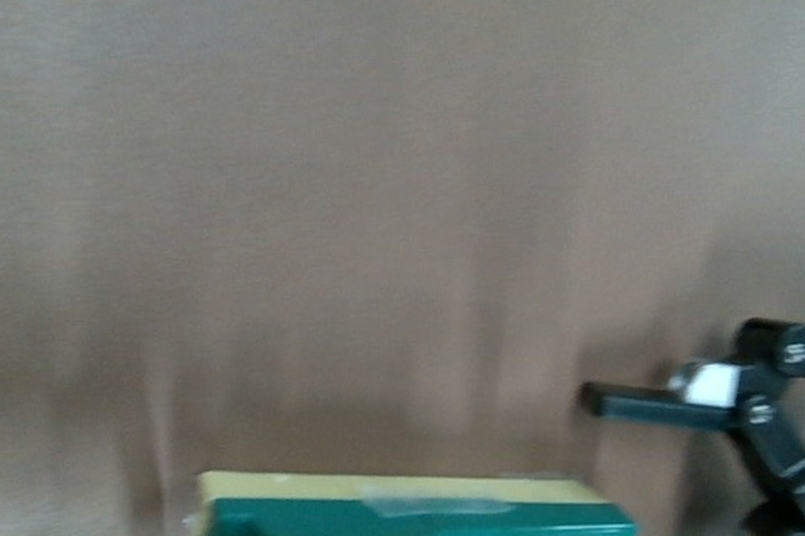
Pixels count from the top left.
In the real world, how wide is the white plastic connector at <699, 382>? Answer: About 1.2 cm, judging by the image.
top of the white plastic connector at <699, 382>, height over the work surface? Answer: Its top is 2.8 cm up.
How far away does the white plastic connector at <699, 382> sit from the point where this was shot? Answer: I'd estimate 18.7 cm.
